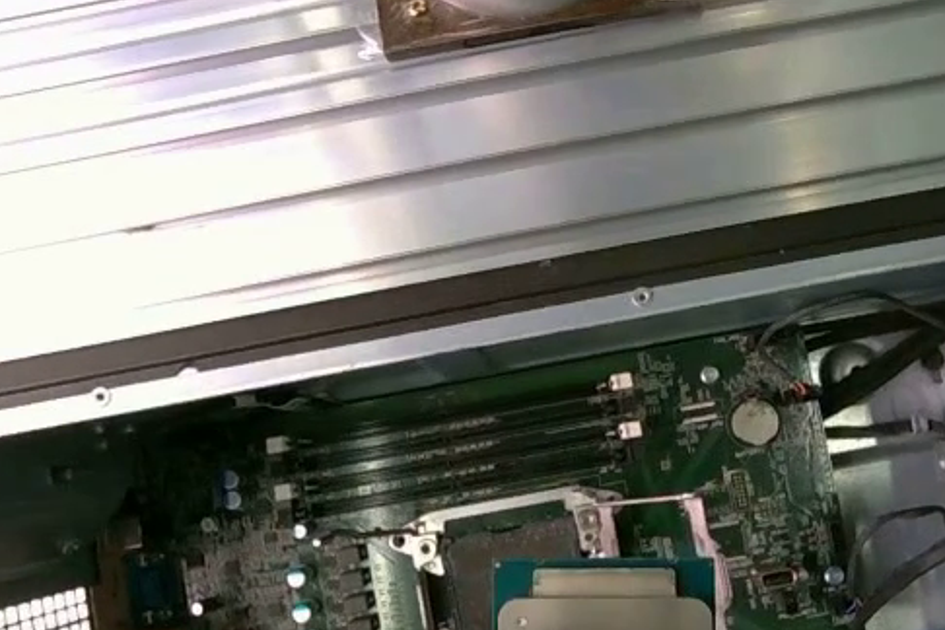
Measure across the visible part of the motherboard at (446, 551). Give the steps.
True size ≈ 29.0 cm
Edges: (173, 567), (841, 528)
Size in the image = sqrt((841 - 173)^2 + (567 - 528)^2) = 669 px
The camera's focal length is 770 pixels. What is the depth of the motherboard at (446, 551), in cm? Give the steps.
Distance = focal length * true size / size in the image = 770 * 29.0 / 669 = 33.4 cm
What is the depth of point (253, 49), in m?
0.381
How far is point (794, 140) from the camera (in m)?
0.368
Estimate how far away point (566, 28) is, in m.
0.375
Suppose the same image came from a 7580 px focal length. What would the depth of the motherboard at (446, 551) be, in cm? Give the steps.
Distance = focal length * true size / size in the image = 7580 * 29.0 / 669 = 328.6 cm
